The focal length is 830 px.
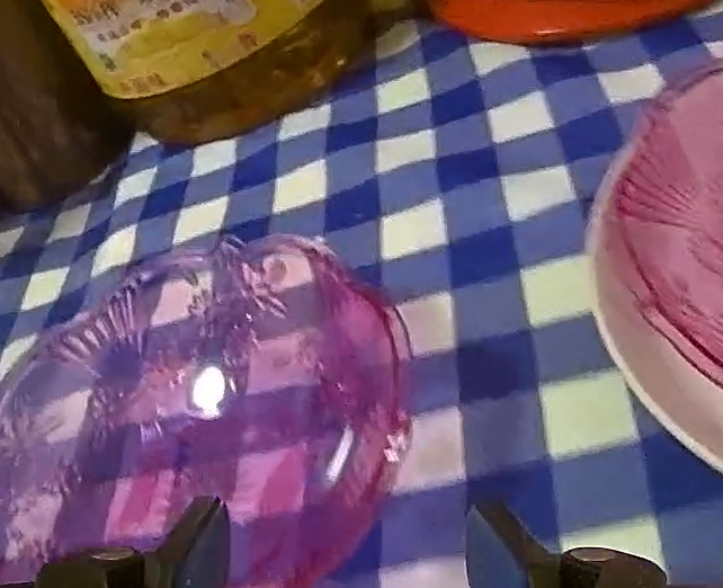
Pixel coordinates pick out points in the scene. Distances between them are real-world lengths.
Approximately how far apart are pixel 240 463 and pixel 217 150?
0.734 feet

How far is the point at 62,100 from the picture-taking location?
1.654 feet

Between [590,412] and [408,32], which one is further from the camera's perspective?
[408,32]

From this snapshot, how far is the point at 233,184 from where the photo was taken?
0.434 meters

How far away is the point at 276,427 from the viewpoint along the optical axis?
11.91 inches

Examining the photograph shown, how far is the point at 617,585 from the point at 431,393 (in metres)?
0.202

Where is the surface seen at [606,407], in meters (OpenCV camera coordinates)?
(0.077, 0.035, 0.255)

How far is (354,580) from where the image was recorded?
0.247 metres

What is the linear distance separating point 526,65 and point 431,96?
0.166 ft

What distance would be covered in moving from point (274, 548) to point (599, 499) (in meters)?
0.105

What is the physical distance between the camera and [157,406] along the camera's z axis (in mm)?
336

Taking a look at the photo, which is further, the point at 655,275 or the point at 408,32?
the point at 408,32

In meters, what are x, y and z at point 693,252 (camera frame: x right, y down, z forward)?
(0.103, -0.013, 0.248)

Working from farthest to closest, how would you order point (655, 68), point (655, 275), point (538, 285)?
point (655, 68) → point (538, 285) → point (655, 275)

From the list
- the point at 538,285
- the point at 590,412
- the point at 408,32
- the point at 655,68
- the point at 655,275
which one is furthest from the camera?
the point at 408,32

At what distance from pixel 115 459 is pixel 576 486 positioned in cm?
18.3

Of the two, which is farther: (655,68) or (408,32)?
(408,32)

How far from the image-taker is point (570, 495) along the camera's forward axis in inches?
9.43

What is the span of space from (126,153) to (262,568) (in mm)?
341

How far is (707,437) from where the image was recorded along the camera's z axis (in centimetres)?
19.4

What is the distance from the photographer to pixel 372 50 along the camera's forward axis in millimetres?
474

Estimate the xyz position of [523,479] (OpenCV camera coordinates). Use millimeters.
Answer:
(49, 56, 250)

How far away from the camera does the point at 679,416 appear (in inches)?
7.90
